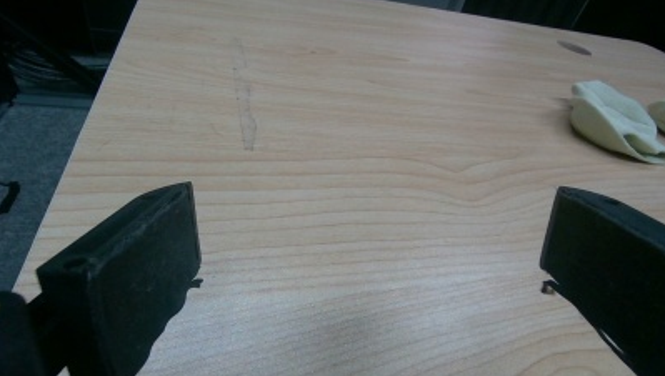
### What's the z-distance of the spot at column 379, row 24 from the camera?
About 41.2 centimetres.

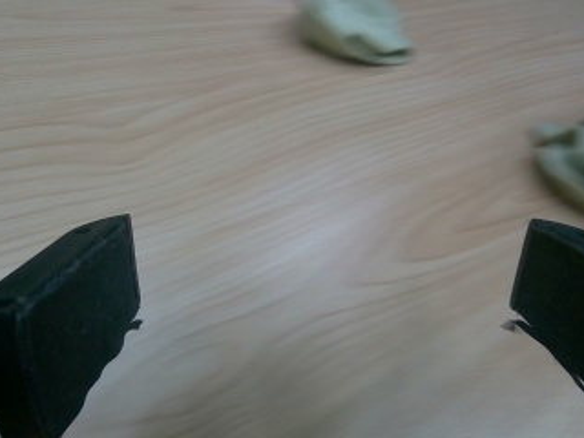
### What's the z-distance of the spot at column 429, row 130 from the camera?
About 23.5 centimetres.

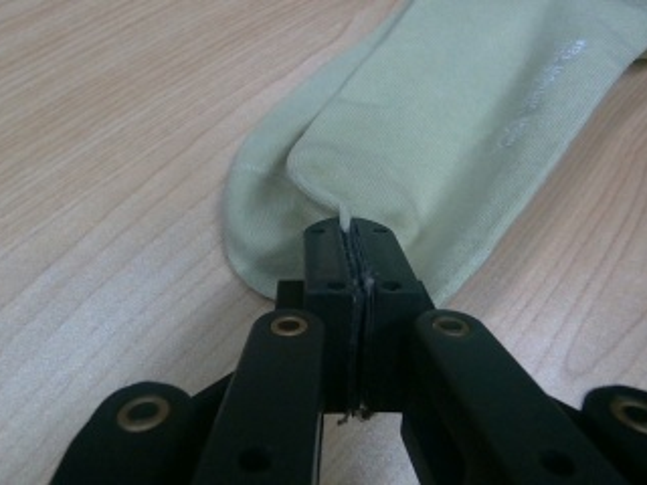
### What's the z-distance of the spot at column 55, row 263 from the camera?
About 12.0 centimetres.

